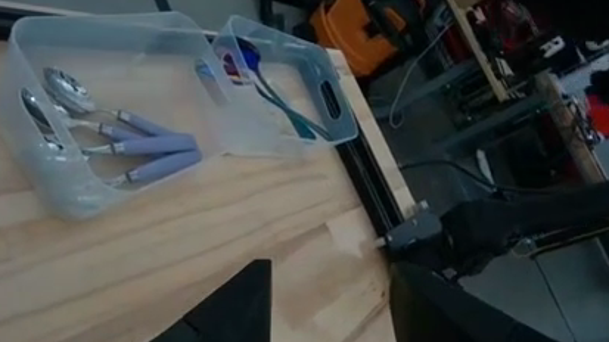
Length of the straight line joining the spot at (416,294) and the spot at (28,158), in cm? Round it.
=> 34 centimetres
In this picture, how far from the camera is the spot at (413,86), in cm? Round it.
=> 319 centimetres
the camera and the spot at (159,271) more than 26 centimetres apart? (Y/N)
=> Y
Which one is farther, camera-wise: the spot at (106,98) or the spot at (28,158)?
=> The spot at (106,98)
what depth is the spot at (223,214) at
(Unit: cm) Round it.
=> 50 centimetres
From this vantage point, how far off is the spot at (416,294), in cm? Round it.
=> 9 centimetres
